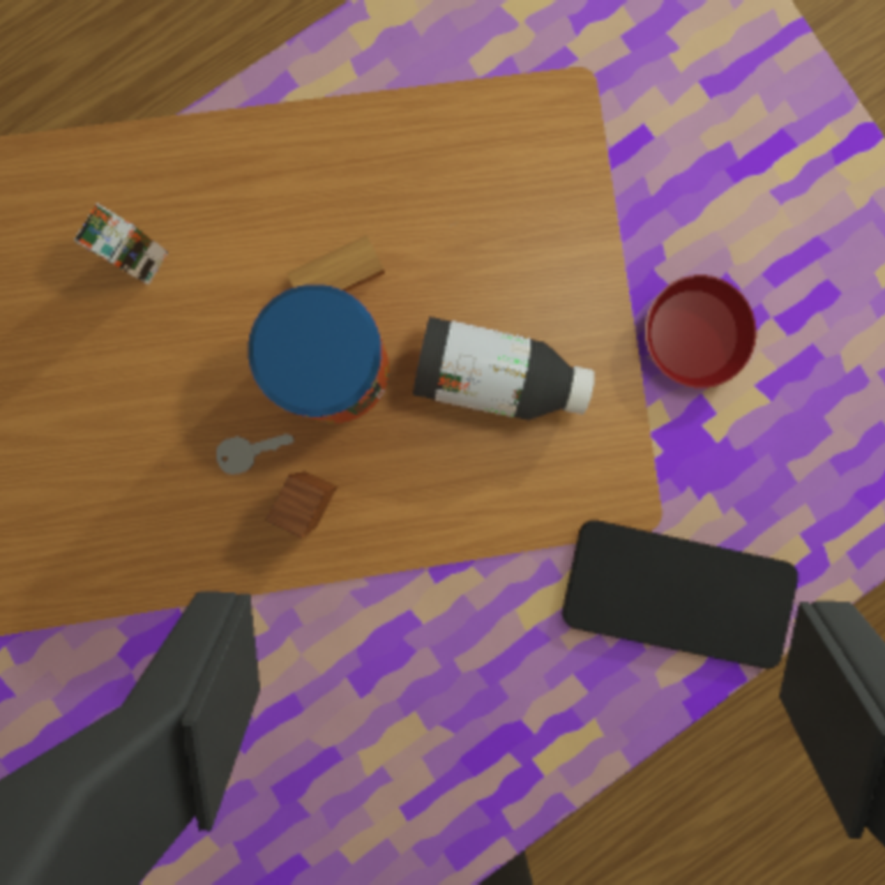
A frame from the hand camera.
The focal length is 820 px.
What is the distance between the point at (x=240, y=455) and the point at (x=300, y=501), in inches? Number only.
3.5
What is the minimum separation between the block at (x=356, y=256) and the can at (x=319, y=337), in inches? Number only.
0.3
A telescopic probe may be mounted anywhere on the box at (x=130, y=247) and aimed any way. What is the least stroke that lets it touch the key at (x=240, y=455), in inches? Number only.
4.6
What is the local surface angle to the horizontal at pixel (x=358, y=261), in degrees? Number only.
0
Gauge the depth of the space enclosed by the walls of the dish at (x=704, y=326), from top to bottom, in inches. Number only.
0.6
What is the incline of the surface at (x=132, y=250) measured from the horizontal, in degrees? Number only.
89
